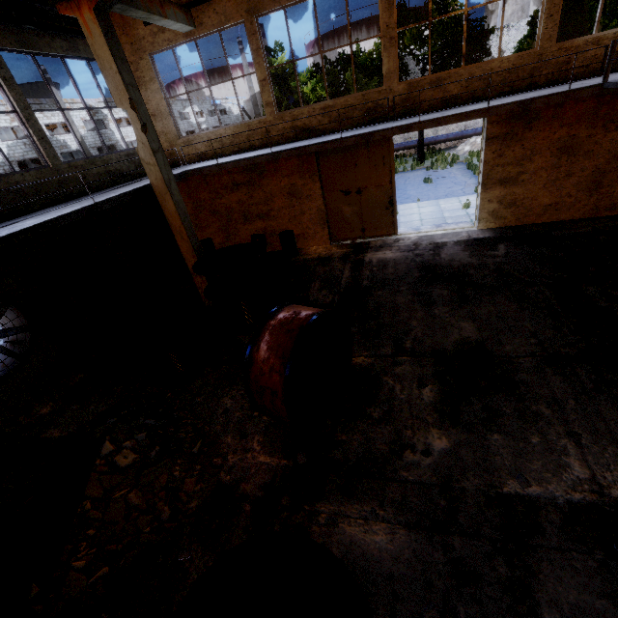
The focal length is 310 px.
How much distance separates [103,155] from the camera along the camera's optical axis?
10039 mm

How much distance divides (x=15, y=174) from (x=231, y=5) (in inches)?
312

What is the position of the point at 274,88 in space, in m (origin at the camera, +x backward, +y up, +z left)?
(-23.92, 17.08, 2.65)

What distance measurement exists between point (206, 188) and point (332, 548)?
12960 mm

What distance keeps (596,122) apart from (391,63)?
20.5 feet

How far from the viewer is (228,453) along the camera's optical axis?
5535 mm

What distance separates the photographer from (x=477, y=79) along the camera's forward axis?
9.14 metres

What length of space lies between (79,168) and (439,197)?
16077mm

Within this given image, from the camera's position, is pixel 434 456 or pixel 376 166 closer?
pixel 434 456

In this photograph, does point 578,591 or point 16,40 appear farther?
point 16,40

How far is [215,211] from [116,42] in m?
6.65

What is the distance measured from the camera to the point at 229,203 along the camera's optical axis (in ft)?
42.9

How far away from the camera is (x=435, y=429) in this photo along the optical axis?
513 cm

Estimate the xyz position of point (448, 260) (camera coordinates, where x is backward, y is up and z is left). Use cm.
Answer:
(-991, 156, -447)

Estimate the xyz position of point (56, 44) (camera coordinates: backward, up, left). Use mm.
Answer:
(-8773, 7499, 7170)

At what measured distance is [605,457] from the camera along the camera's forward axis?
428 cm

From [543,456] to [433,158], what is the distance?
27.3m

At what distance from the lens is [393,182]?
1147 centimetres

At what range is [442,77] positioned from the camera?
9.29 metres

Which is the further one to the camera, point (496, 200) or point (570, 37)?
point (570, 37)

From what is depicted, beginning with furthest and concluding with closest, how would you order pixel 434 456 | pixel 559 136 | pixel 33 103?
pixel 33 103 > pixel 559 136 > pixel 434 456

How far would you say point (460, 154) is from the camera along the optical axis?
82.7 ft

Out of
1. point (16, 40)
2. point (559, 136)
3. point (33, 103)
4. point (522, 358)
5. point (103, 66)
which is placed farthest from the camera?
point (33, 103)
